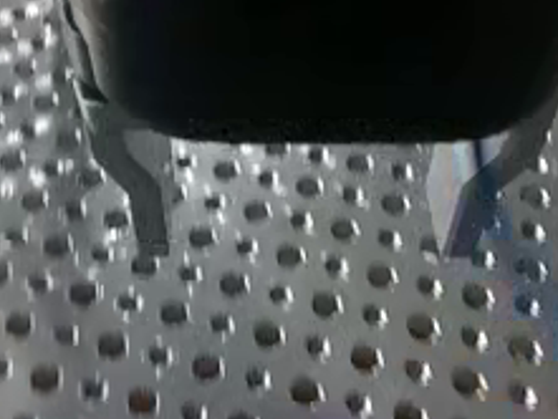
Prompt: Depth comparison between the spot at [506, 208] and the spot at [326, 387]: which is farther?
Response: spot at [506, 208]

Prompt: What's the camera depth reading for the spot at [109, 238]? In meters, please. Leave out the unit.
Response: 0.238

Prompt: Could you work out the distance between the spot at [425, 331] and the spot at [109, 238]? In meters, please. Leave out the unit.
Response: 0.100

Prompt: the depth at the spot at [210, 233]? In meters, please. Leave out the unit.
Response: 0.241

Prompt: How far does the spot at [321, 243] lie from the point of view of this shot? In meters, please. Leave out the unit.
Response: 0.239

Prompt: Estimate the camera's range to the spot at [425, 331]. In meters, please. Leave out the unit.
Response: 0.225

Prompt: Find the distance between the spot at [223, 225] and the camera. In meters, please. Leave out the unit.
Response: 0.242

